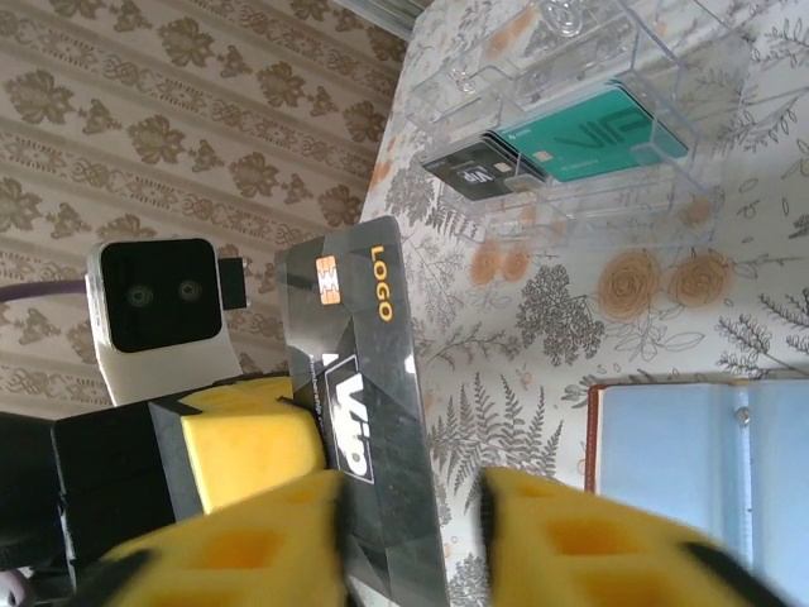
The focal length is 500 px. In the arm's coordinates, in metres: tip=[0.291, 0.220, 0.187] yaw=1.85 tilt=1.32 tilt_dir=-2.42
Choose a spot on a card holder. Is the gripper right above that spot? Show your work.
Card holder: at (683, 468)
Going straight down, the gripper lands at: (431, 493)
Offset right in the image ≈ -0.043 m (measured parallel to the ground, though from here the point appears right of the landing spot)
Offset up in the image ≈ 0.039 m
Image right, in the arm's axes = (cos(yaw), sin(yaw)) = (cos(1.85), sin(1.85)) = (-0.276, 0.961)
Image up, in the arm's axes = (-sin(yaw), cos(yaw)) = (-0.961, -0.276)
Move = offset right · image right + offset up · image up = -0.043 · (-0.276, 0.961) + 0.039 · (-0.961, -0.276) = (-0.026, -0.052) m
Target = tip + move = (0.291, 0.220) + (-0.026, -0.052) = (0.265, 0.168) m
Length of the move = √((-0.026)² + (-0.052)²) = 0.058 m
Lined up (within 0.02 m)? 0.058 ≥ 0.02, so no
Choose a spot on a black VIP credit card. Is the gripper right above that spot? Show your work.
Black VIP credit card: at (359, 405)
Going straight down, the gripper lands at: (431, 493)
Offset right in the image ≈ -0.012 m
Offset up in the image ≈ 0.021 m
Image right, in the arm's axes = (cos(yaw), sin(yaw)) = (cos(1.85), sin(1.85)) = (-0.276, 0.961)
Image up, in the arm's axes = (-sin(yaw), cos(yaw)) = (-0.961, -0.276)
Move = offset right · image right + offset up · image up = -0.012 · (-0.276, 0.961) + 0.021 · (-0.961, -0.276) = (-0.017, -0.017) m
Target = tip + move = (0.291, 0.220) + (-0.017, -0.017) = (0.274, 0.203) m
Length of the move = √((-0.017)² + (-0.017)²) = 0.024 m
Lined up (within 0.02 m)? 0.024 ≥ 0.02, so no
